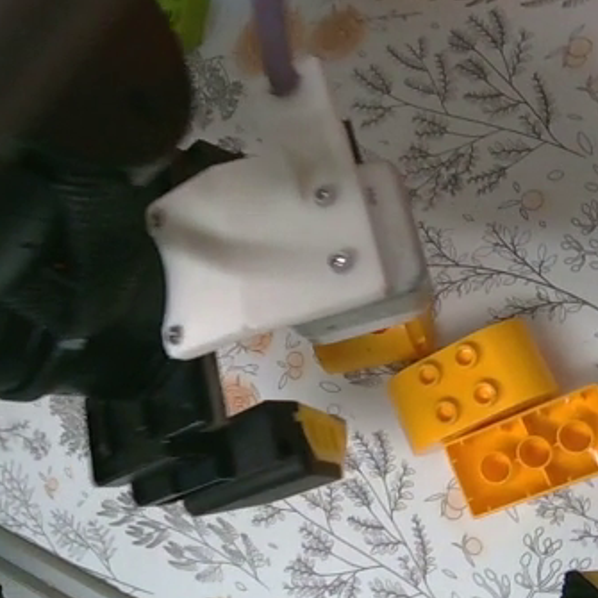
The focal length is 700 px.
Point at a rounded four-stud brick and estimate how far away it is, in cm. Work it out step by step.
Location: (475, 382)
Edge pixels: (398, 415), (540, 352)
Size in pixels = sqrt((540 - 398)^2 + (415 - 352)^2) = 155 px
Physical size ≈ 5.9 cm
Depth = focal length * physical size / size in pixels = 700 * 5.9 / 155 = 26.6 cm
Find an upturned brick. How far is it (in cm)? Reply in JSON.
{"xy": [538, 447], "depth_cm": 26.7}
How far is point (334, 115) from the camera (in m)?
0.184
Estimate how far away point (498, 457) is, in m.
0.274
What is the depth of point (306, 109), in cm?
18.2
